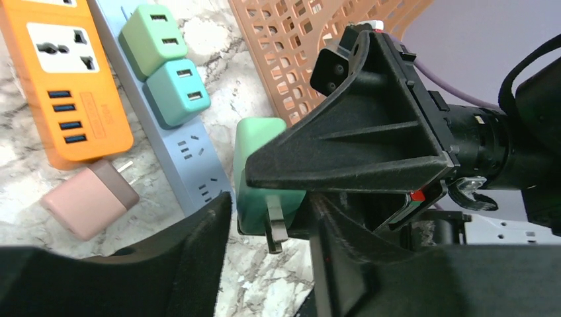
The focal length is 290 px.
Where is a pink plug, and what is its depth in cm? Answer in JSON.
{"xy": [86, 202], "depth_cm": 19.1}
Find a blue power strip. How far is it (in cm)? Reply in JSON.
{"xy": [192, 158], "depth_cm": 25.3}
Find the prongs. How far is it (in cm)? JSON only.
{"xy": [276, 227], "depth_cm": 13.0}
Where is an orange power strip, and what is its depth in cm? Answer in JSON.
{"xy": [67, 86], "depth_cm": 19.3}
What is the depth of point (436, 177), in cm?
12.9
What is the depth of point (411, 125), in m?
0.129
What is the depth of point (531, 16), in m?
0.481
